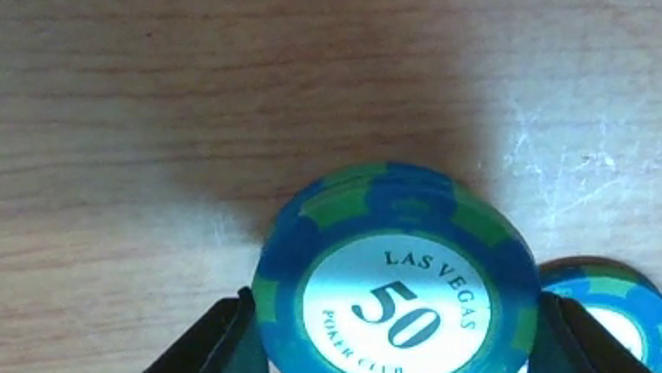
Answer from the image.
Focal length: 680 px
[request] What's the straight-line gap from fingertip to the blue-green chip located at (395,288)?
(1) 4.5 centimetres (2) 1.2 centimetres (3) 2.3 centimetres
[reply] (2) 1.2 centimetres
